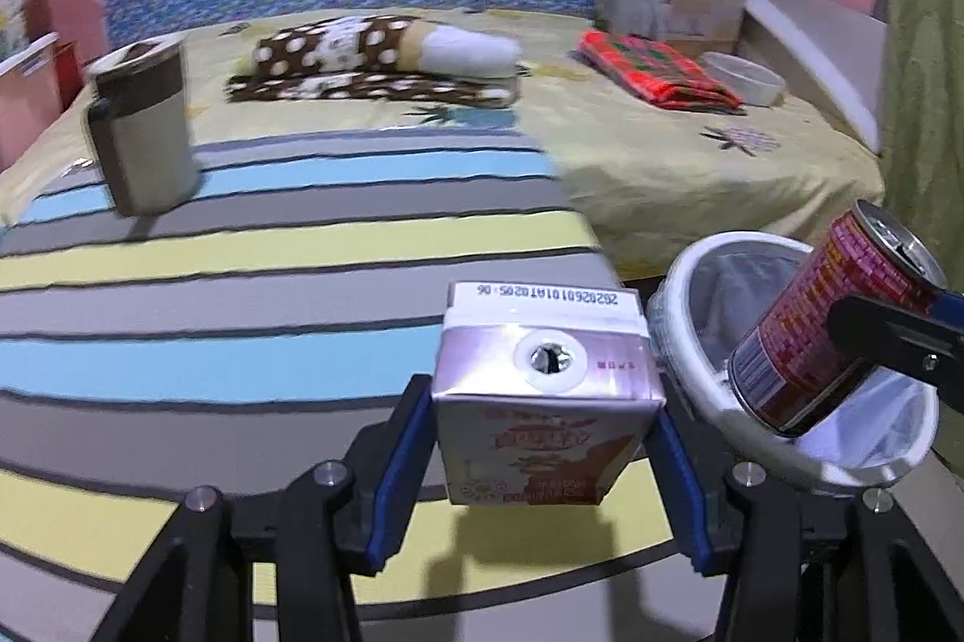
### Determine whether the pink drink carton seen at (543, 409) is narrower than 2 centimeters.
Nope.

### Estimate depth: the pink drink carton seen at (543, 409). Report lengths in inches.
Roughly 3.8 inches.

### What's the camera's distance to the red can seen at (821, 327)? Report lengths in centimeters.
Roughly 13.3 centimeters.

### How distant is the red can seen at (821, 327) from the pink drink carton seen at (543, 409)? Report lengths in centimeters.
Roughly 10.1 centimeters.

